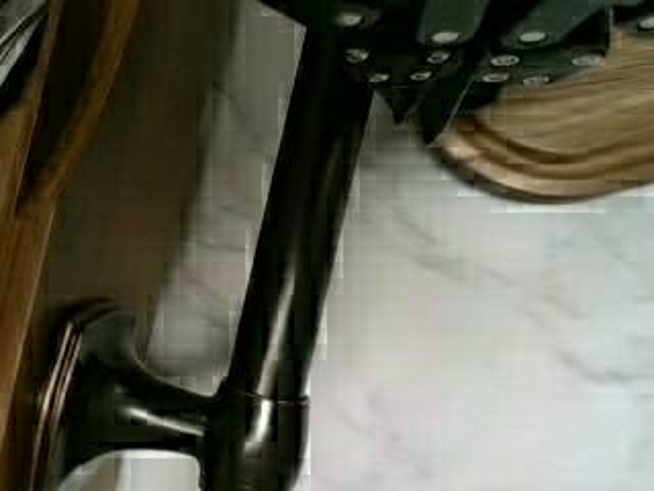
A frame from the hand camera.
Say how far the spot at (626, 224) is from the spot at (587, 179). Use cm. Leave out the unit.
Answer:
2.7
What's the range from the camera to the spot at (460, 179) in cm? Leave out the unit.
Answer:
24.4
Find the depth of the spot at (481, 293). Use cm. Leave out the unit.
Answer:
24.3
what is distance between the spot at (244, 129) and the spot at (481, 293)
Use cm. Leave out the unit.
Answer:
11.2
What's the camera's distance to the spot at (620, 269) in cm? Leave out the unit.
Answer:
24.2
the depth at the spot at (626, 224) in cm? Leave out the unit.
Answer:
24.3
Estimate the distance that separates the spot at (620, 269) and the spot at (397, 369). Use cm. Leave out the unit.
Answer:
9.1
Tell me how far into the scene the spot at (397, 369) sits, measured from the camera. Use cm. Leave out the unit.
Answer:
24.3
